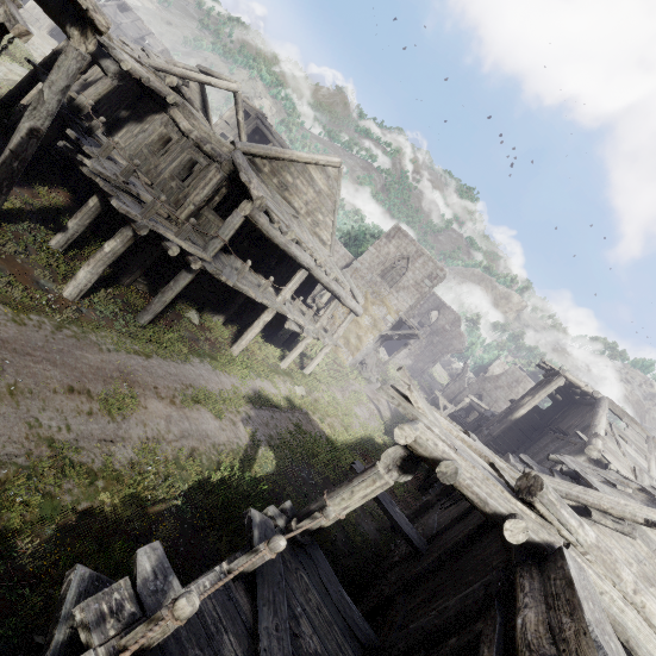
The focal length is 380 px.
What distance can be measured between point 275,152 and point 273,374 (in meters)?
9.48

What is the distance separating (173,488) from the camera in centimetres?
809

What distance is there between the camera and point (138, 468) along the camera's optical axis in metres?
7.68

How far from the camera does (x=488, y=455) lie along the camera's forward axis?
7.25m

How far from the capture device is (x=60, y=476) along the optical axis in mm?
6267

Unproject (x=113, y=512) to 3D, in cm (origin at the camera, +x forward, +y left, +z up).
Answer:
(654, 351, -302)

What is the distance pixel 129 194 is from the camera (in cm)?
1138

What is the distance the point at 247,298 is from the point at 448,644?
1534cm

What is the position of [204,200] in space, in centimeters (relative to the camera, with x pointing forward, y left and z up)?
(1288, 418, 435)

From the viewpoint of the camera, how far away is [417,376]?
175 feet

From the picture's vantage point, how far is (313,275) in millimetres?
16732

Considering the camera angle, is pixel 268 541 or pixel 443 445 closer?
pixel 268 541

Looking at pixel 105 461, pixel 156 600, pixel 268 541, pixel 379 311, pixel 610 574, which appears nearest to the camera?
pixel 156 600

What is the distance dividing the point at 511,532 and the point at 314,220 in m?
15.3

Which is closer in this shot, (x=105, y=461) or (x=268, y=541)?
(x=268, y=541)

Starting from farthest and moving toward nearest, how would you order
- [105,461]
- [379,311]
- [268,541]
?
[379,311] → [105,461] → [268,541]

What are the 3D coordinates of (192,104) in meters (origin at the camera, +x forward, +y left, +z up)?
(16.22, 5.83, 9.71)

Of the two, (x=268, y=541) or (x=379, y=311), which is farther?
(x=379, y=311)

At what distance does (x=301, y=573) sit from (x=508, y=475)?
155 inches

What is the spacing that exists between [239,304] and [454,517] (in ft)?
39.2

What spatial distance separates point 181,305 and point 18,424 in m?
9.64

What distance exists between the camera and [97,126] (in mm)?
12415

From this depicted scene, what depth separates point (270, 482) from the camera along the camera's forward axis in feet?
36.8
